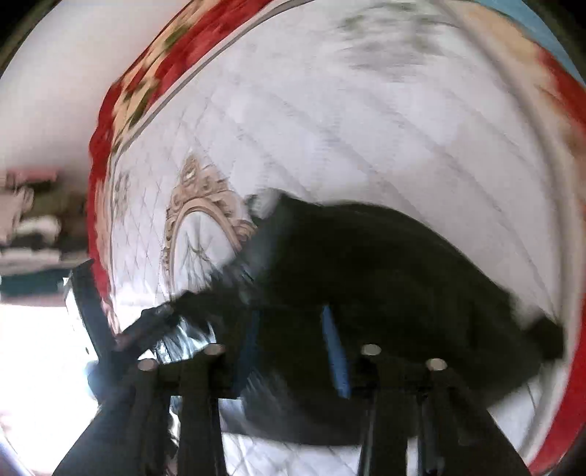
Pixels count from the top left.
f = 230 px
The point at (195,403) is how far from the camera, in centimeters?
4.8 cm.

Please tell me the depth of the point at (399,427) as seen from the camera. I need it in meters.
0.039 m.

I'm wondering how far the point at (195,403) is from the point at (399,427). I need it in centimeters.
5.5 cm.

